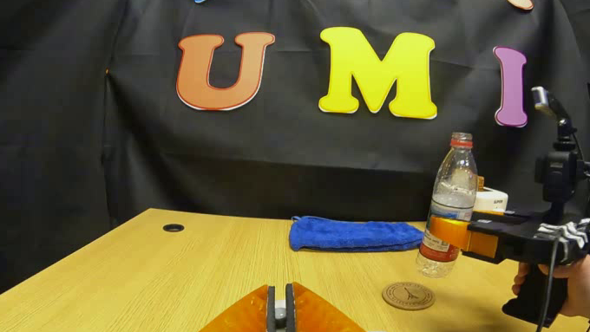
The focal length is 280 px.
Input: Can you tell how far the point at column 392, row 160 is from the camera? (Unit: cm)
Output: about 72.0 centimeters
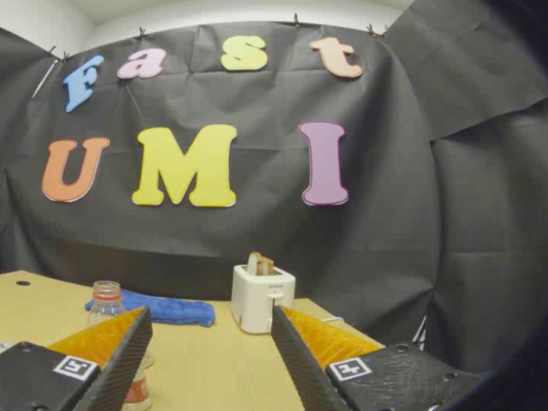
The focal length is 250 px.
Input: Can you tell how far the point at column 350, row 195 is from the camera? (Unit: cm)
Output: about 75.6 centimeters
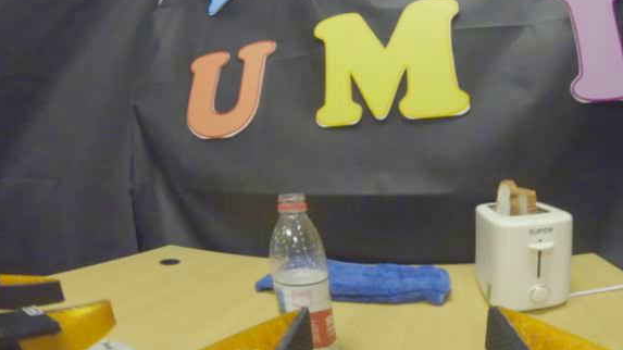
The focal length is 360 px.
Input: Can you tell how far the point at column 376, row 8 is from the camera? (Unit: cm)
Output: about 72.4 centimeters
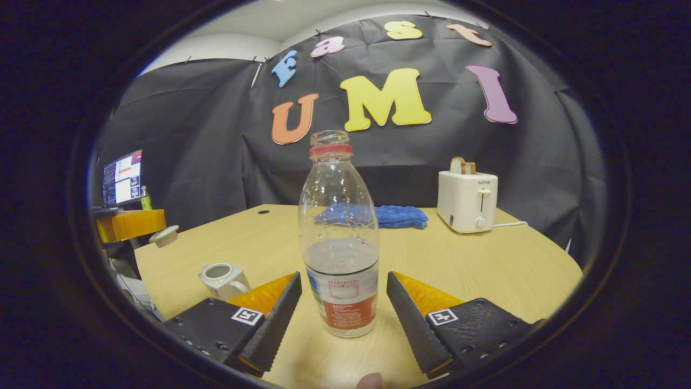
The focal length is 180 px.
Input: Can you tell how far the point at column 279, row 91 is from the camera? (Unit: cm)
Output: about 79.2 centimeters
